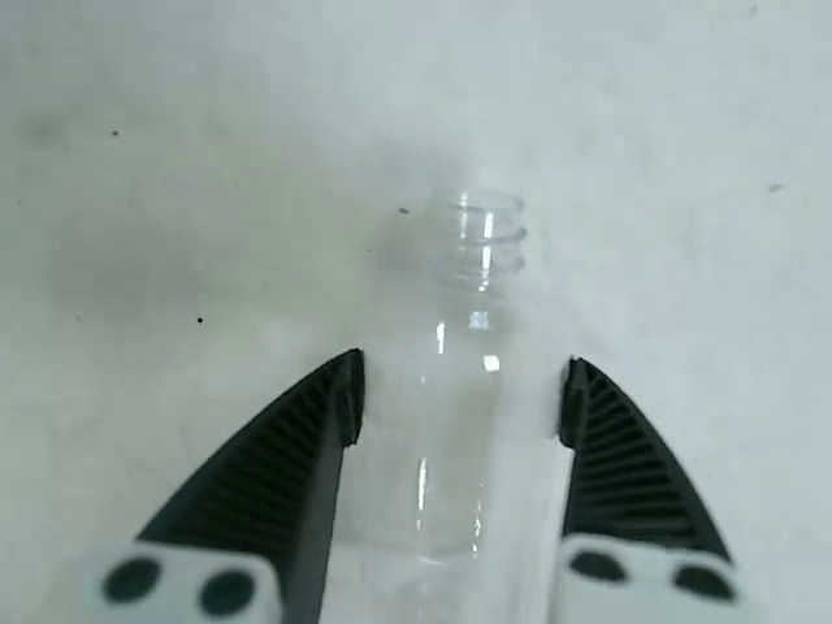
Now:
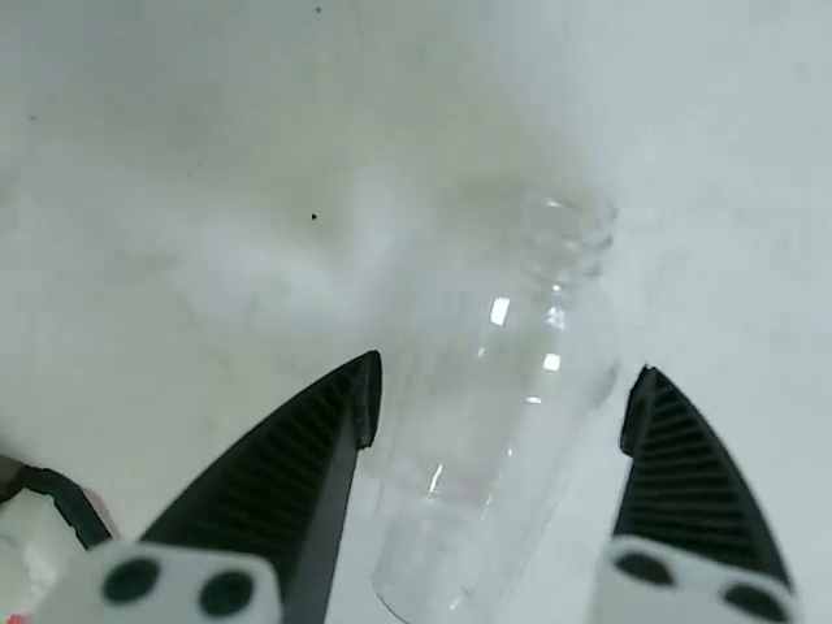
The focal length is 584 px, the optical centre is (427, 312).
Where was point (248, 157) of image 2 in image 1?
[116, 288]
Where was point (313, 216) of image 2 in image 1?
[200, 320]
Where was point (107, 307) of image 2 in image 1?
[54, 487]
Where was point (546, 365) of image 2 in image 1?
[488, 368]
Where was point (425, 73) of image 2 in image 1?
[236, 139]
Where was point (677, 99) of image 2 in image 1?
[476, 58]
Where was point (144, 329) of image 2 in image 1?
[97, 494]
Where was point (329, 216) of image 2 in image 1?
[215, 309]
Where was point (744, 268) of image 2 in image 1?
[627, 185]
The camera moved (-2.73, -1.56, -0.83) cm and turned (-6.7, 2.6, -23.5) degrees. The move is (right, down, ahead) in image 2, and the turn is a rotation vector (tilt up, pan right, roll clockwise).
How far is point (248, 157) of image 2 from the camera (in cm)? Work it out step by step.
Match in image 1: (116, 288)
Lens distortion: small
Corrected for the turn = (116, 288) rotated by (6.7, -2.6, 23.5) degrees = (125, 85)
Shift in x = 125 - 248 = -123 px
Pixels from centre = 125 - 427 = -302 px
Depth = (focal length * move right - pixels from centre * move ahead) / shift = (584 * (-2.73) - (-302) * (-0.83)) / (-123) = (-1594.32 - 250.66) / (-123) = -1844.98 / (-123) = 15.0 cm
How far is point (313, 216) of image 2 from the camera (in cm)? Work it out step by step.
Match in image 1: (200, 320)
Lens distortion: small
Corrected for the turn = (200, 320) rotated by (6.7, -2.6, 23.5) degrees = (196, 153)
Shift in x = 196 - 313 = -117 px
Pixels from centre = 196 - 427 = -231 px
Depth = (focal length * move right - pixels from centre * move ahead) / shift = (584 * (-2.73) - (-231) * (-0.83)) / (-117) = (-1594.32 - 191.73) / (-117) = -1786.05 / (-117) = 15.3 cm
